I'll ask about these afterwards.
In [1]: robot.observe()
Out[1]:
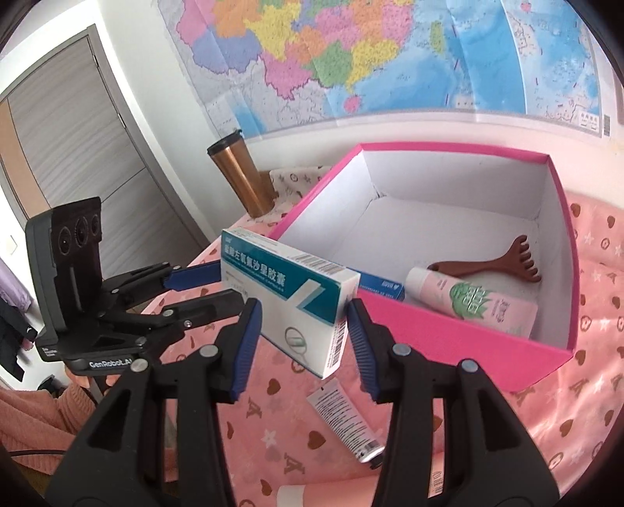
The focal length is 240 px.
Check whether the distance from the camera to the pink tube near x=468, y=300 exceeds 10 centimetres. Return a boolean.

True

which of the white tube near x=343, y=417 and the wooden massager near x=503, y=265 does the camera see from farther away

The wooden massager.

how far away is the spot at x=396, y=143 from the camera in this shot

Approximately 31.4 centimetres.

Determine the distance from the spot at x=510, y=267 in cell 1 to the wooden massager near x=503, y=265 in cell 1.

Approximately 0.9 centimetres.

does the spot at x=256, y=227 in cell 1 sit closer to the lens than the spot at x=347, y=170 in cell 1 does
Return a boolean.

False

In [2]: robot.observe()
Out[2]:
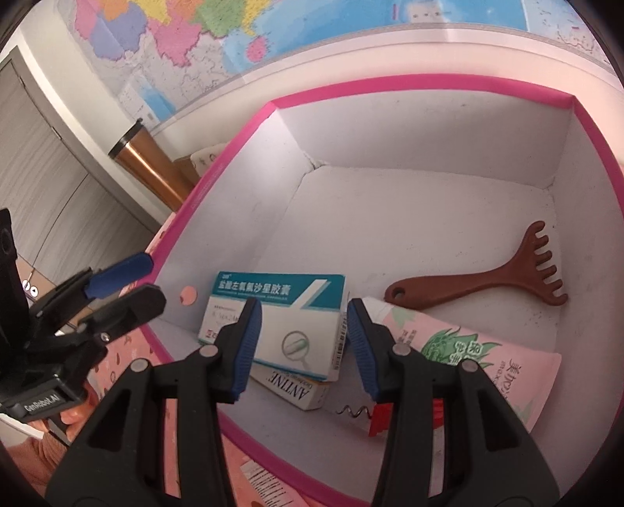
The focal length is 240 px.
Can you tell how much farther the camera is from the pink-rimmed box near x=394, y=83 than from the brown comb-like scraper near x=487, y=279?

Approximately 2.3 centimetres.

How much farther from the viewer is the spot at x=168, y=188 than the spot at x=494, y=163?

Approximately 22.7 centimetres.

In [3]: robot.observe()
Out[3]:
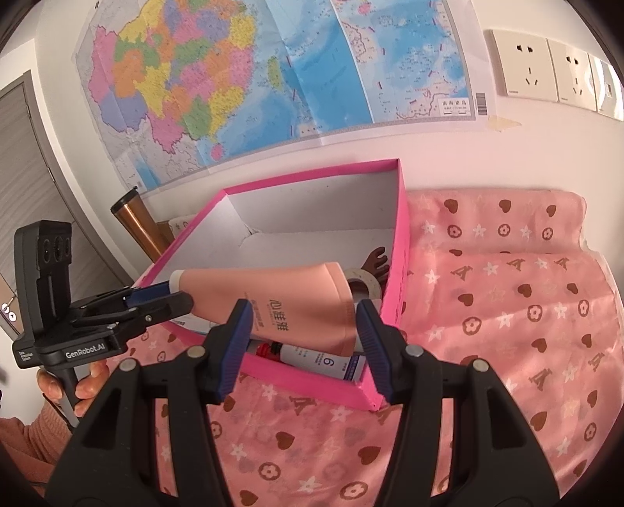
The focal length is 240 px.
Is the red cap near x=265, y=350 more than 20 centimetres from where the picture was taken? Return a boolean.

True

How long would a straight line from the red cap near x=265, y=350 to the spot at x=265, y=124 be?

Approximately 31.3 centimetres.

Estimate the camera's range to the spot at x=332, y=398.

Approximately 16.6 centimetres.

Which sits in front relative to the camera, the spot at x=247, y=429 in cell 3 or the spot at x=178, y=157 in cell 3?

The spot at x=247, y=429 in cell 3.

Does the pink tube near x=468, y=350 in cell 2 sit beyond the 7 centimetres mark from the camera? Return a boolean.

True

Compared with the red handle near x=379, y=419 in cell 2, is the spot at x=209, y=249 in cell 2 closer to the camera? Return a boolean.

False

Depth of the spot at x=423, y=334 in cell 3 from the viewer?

Approximately 20.7 centimetres.

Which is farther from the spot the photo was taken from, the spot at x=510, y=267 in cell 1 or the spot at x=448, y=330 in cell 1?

The spot at x=510, y=267 in cell 1.

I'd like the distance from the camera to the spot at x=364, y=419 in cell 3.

Approximately 16.8 centimetres.

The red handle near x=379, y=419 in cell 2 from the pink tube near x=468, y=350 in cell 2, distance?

Approximately 6.4 centimetres.

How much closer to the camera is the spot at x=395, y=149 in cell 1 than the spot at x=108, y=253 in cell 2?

73.9 centimetres.

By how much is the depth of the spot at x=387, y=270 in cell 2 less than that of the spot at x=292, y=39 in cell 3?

3.5 centimetres.

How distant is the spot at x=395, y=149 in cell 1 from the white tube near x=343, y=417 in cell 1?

Approximately 34.9 centimetres.

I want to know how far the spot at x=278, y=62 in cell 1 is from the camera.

Approximately 36.7 centimetres.

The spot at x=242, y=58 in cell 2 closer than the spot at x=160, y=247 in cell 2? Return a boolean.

False

